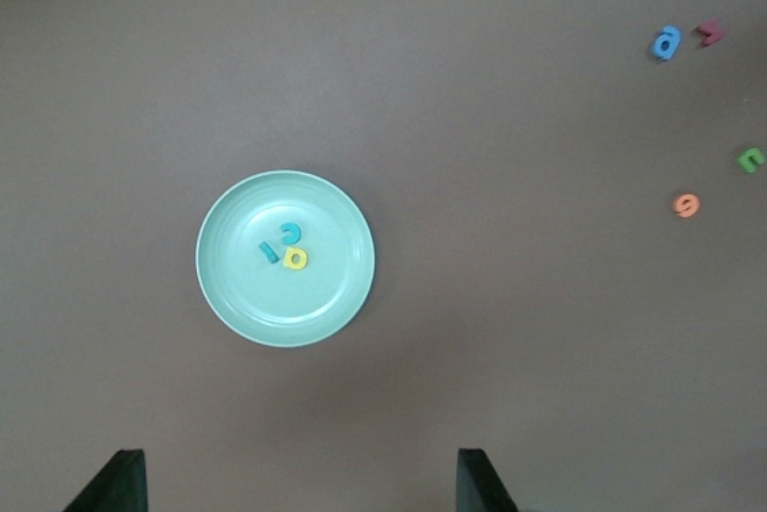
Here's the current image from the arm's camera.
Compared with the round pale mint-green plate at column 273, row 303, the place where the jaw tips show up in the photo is lower.
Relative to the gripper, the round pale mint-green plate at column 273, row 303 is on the left.
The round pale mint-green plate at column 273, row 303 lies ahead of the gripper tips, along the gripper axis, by 43.9 cm.
